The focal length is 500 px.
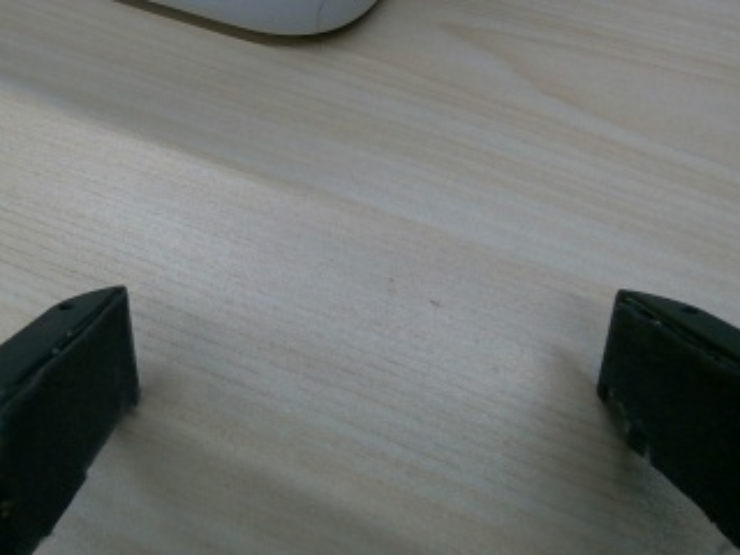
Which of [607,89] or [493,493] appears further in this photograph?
[607,89]

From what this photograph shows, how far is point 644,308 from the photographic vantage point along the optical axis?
0.083m

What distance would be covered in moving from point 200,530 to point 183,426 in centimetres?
1.9

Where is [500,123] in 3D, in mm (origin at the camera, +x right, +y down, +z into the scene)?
(34, -40, 135)

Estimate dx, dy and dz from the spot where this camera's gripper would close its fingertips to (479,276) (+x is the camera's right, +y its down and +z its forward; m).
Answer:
(0.026, -0.007, 0.001)

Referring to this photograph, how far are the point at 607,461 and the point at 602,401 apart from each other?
0.037 feet

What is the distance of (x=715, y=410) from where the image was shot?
0.070m

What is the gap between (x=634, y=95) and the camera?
0.472ft

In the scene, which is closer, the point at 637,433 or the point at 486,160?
the point at 637,433

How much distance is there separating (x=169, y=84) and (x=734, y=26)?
0.167 meters

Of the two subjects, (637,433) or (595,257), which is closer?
(637,433)

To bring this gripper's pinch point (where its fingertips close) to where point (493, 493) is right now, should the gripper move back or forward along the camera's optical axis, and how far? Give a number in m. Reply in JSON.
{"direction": "back", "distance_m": 0.020}

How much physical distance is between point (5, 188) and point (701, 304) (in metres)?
0.162

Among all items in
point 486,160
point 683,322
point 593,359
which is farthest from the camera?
point 486,160

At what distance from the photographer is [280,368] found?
3.92 inches

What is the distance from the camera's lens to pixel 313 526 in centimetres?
8.7

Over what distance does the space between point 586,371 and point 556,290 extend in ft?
0.060

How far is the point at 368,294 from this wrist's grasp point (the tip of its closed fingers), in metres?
0.005

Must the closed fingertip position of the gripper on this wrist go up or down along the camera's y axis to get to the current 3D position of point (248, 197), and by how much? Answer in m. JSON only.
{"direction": "up", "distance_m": 0.025}

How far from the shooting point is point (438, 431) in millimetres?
97

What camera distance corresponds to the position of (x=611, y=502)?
9.4 cm

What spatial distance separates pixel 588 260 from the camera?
11.8 centimetres

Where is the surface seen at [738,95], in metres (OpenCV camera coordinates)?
(0.100, -0.050, 0.147)

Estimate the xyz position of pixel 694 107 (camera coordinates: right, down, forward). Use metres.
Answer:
(0.087, -0.046, 0.144)

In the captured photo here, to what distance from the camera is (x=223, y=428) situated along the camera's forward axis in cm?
9.3

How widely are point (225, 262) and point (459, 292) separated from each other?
5.2 centimetres

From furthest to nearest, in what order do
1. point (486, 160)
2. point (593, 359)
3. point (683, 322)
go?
point (486, 160)
point (593, 359)
point (683, 322)
